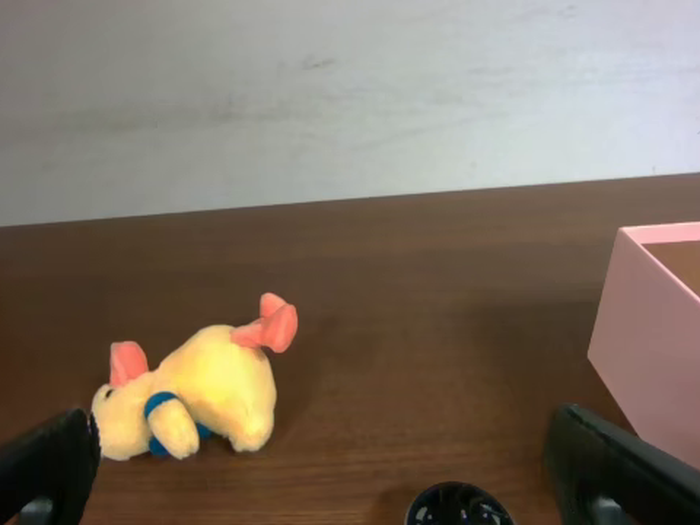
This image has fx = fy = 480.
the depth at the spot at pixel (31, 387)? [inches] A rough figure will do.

14 inches

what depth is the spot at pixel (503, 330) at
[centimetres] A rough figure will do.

38 centimetres

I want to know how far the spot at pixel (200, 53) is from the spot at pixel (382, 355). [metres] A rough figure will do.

0.40 metres

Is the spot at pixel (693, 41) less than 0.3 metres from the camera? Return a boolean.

False

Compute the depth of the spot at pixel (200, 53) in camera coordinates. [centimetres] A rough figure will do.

53 centimetres

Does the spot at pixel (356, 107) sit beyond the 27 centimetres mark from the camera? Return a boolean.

True

